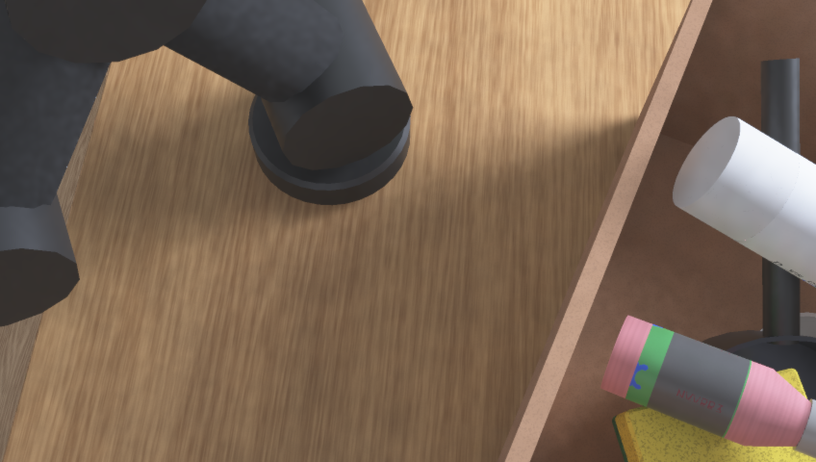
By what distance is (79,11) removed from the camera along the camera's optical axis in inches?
18.38

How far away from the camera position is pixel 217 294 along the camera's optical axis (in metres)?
0.725

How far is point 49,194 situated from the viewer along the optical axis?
22.15 inches

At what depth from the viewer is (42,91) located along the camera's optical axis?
1.646ft

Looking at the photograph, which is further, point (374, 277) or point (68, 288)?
point (374, 277)

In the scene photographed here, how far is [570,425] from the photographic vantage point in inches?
26.75

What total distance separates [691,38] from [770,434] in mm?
242

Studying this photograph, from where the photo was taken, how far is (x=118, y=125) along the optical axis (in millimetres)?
790

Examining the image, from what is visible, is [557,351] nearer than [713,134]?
Yes

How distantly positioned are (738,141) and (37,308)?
45.2 centimetres

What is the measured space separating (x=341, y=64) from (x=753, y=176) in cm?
29.0

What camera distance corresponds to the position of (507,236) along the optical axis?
2.452 feet

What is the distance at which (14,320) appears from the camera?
1.985 ft

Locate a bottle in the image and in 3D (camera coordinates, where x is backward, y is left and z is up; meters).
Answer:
[709,389], at (-0.495, -0.165, -0.086)

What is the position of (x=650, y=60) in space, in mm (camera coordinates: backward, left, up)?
(-821, -220, 155)

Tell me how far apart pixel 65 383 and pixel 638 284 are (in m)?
0.455

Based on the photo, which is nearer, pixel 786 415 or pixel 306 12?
pixel 786 415

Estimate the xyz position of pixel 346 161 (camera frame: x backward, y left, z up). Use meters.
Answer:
(-0.715, 0.048, 0.055)
